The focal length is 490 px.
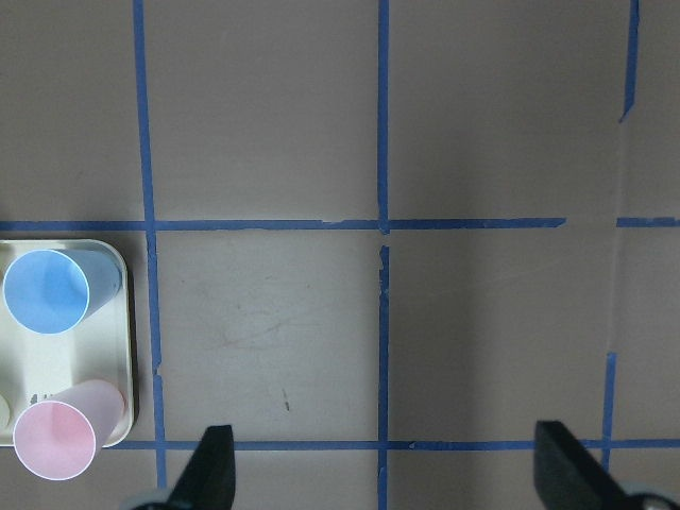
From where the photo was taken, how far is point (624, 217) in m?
0.500

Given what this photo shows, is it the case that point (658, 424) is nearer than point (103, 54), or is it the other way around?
point (103, 54)

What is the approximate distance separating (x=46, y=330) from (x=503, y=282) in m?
0.438

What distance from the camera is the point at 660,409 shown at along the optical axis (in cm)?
52.5

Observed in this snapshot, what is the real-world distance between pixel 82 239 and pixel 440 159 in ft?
1.222

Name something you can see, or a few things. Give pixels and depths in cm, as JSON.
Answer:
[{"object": "cups", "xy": [98, 408], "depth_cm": 47.4}]

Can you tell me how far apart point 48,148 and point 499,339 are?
502mm

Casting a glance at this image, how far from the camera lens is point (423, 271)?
508 millimetres

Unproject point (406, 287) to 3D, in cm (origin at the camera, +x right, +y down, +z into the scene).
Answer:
(6.6, 3.1, 51.1)

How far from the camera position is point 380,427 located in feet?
1.737

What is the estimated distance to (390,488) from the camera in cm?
53.8

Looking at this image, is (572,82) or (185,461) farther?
(185,461)

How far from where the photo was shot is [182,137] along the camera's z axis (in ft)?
1.620

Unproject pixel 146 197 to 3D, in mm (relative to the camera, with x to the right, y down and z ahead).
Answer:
(-200, -61, 502)

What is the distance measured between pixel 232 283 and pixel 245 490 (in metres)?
0.231

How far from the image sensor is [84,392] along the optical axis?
0.487 metres

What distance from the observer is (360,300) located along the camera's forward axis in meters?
0.513
